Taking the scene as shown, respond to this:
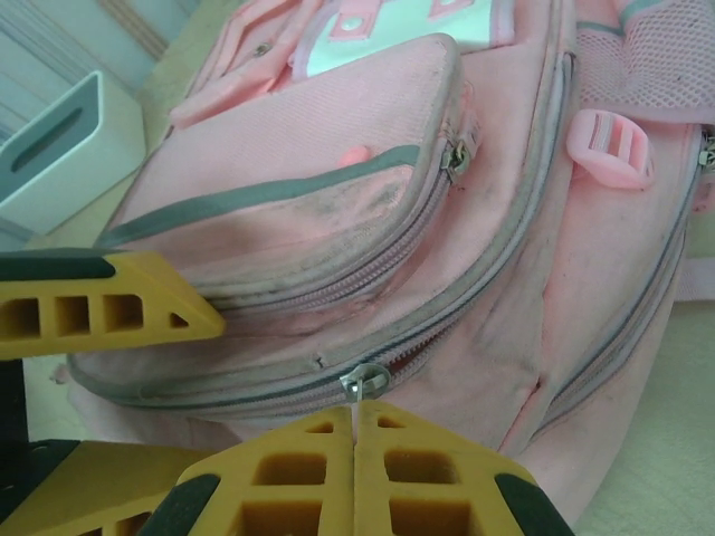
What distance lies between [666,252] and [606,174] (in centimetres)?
4.4

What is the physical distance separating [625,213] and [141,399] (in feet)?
0.635

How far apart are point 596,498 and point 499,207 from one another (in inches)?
6.47

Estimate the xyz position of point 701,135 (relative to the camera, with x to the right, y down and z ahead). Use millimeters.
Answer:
(152, -57, 191)

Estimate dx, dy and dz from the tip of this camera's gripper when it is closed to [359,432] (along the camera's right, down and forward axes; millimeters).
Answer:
(0, -5, -18)

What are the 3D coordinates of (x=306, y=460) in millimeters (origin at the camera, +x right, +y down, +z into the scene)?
(-8, 32, 72)

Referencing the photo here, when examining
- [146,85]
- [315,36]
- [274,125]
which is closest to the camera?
[274,125]

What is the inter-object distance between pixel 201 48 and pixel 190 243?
485 millimetres

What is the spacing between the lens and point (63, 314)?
4.51 inches

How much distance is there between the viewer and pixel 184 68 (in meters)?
0.552

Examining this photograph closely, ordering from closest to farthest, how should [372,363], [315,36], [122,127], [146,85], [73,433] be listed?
1. [372,363]
2. [315,36]
3. [73,433]
4. [122,127]
5. [146,85]

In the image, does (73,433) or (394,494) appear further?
(73,433)

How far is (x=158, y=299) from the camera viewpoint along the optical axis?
0.402 feet

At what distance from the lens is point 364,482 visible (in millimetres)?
61

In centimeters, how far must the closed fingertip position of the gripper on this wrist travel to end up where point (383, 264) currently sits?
4.9

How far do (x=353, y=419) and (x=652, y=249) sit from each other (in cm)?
15.6

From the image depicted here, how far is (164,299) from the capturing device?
0.123m

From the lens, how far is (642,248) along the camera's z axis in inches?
6.82

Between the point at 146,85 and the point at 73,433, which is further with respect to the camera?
the point at 146,85

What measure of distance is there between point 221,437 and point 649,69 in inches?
9.65

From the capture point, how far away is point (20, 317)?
0.113 m

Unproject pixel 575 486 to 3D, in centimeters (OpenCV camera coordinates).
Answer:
(10.1, 10.1, 20.0)

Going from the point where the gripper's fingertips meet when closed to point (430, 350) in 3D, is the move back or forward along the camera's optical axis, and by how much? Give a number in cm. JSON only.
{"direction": "forward", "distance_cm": 3.5}

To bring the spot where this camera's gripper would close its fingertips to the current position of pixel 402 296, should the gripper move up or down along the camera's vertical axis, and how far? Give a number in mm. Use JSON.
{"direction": "up", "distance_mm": 25}

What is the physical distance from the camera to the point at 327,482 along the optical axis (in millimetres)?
62

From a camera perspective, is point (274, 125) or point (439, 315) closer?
point (439, 315)

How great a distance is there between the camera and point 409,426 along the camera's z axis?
7.9 cm
